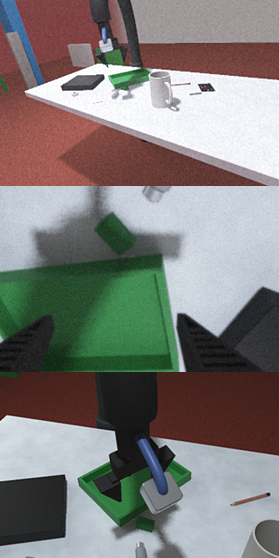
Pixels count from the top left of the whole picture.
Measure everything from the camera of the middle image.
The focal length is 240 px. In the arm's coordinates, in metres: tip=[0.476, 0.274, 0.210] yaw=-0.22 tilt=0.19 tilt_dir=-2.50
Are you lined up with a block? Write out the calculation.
Block: pixel (115, 234)
Going straight down, the gripper lands at: (137, 228)
Error right in the picture ≈ -0.018 m
Error up in the picture ≈ 0.001 m
Picture right, in the arm's axes = (cos(yaw), sin(yaw)) = (cos(-0.22), sin(-0.22)) = (0.976, -0.218)
Picture up, in the arm's axes = (-sin(yaw), cos(yaw)) = (0.218, 0.976)
Move = error right * picture right + error up * picture up = -0.018 * (0.976, -0.218) + 0.001 * (0.218, 0.976) = (-0.017, 0.005) m
Goal = tip + move = (0.476, 0.274) + (-0.017, 0.005) = (0.459, 0.279) m
Length of the move = sqrt((-0.017)^2 + 0.005^2) = 0.018 m
Lined up (within 0.02 m)? 0.018 < 0.02, so yes
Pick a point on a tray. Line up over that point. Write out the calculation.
Tray: pixel (89, 314)
Going straight down, the gripper lands at: (137, 228)
Error right in the picture ≈ -0.058 m
Error up in the picture ≈ -0.116 m
Picture right, in the arm's axes = (cos(yaw), sin(yaw)) = (cos(-0.22), sin(-0.22)) = (0.976, -0.218)
Picture up, in the arm's axes = (-sin(yaw), cos(yaw)) = (0.218, 0.976)
Move = error right * picture right + error up * picture up = -0.058 * (0.976, -0.218) + (-0.116) * (0.218, 0.976) = (-0.082, -0.101) m
Goal = tip + move = (0.476, 0.274) + (-0.082, -0.101) = (0.394, 0.173) m
Length of the move = sqrt((-0.082)^2 + (-0.101)^2) = 0.130 m
Lined up already (within 0.02 m)? 0.130 >= 0.02, so no
